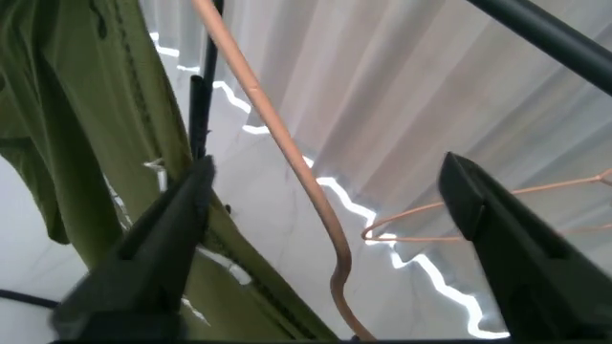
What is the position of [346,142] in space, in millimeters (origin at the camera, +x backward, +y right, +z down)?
(-1335, 188, -126)

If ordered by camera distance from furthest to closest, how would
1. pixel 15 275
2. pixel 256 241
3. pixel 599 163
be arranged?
1. pixel 256 241
2. pixel 15 275
3. pixel 599 163

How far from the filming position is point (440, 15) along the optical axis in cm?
83.9

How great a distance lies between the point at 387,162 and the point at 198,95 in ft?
2.709

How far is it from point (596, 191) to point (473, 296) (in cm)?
66.3

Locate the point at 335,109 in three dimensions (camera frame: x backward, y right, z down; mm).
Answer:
(-1273, 133, -258)

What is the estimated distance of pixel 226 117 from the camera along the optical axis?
5.155 ft

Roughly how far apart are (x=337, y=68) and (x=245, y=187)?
63.7 centimetres

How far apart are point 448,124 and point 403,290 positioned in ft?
2.396

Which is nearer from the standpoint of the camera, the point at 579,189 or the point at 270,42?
the point at 579,189

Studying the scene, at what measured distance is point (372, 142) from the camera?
1256 mm

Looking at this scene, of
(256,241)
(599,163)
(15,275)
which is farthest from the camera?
(256,241)

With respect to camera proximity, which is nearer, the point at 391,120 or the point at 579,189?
the point at 579,189

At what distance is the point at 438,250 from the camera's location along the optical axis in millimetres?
1253

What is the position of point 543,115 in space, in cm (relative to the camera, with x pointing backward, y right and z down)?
(-78.1, 62.0, -14.6)

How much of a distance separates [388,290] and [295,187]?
606 millimetres

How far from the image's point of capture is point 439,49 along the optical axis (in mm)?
889

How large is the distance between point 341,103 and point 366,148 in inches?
8.51

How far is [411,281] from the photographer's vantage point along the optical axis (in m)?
1.335

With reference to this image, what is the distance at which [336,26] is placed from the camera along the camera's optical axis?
3.524 ft

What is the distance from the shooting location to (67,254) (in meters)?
0.965

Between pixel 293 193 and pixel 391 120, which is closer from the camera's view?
pixel 391 120

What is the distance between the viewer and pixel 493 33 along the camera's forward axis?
0.770 m
